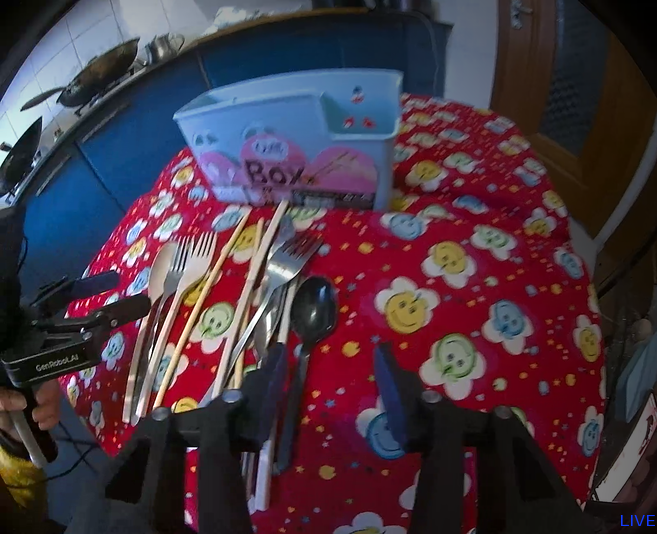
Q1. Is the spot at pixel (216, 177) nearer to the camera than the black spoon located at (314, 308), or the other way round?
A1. The black spoon located at (314, 308)

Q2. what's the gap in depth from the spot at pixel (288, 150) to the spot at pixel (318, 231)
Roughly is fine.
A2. 3 centimetres

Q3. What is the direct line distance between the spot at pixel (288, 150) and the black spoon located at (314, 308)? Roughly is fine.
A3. 12 centimetres

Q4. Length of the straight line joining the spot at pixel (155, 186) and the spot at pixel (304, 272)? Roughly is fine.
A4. 34 centimetres

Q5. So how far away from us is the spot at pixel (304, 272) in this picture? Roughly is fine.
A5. 17 centimetres

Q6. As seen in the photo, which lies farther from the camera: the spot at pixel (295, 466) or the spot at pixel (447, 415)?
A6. The spot at pixel (295, 466)

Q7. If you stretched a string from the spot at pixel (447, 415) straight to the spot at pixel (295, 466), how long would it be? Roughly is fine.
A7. 9 centimetres

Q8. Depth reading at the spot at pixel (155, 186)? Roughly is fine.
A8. 32 centimetres

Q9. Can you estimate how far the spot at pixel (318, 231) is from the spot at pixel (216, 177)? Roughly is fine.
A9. 12 centimetres

